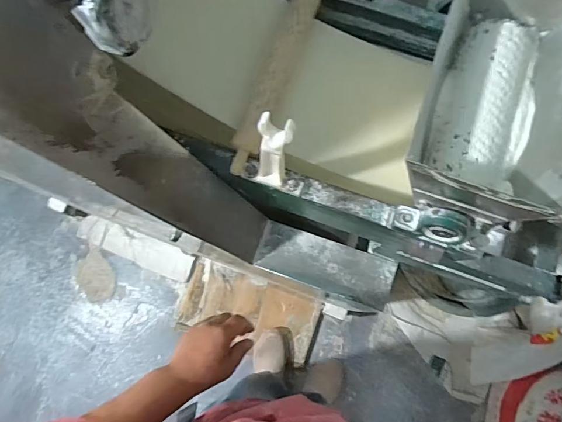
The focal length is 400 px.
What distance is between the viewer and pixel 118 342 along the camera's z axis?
4.187 feet

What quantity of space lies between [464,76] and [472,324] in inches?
35.80

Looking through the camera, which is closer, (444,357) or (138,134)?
(138,134)

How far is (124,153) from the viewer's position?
1.510ft

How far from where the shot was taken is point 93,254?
52.10 inches

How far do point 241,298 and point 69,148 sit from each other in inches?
36.92

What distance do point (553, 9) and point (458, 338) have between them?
3.199 ft

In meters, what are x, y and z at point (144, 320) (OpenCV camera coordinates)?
(-0.441, 0.352, 1.279)

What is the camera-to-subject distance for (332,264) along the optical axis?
0.760m

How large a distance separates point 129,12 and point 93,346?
120.7 centimetres

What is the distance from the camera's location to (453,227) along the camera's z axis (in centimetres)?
50.4

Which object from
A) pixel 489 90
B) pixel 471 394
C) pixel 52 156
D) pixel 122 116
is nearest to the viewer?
pixel 52 156

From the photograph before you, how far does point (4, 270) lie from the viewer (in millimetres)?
1312

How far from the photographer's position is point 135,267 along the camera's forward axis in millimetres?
1330

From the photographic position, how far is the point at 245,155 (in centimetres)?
58.3

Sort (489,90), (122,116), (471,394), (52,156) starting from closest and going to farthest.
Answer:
(52,156)
(122,116)
(489,90)
(471,394)

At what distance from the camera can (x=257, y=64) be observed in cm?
59.1

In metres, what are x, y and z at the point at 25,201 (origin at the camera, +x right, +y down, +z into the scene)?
(-0.881, -0.033, 1.365)

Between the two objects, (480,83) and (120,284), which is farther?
(120,284)

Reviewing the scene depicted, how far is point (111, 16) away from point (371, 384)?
1228 millimetres

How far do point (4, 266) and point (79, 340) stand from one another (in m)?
0.362

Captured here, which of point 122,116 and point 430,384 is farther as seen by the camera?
point 430,384

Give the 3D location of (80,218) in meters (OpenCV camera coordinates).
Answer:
(-0.667, 0.026, 1.316)
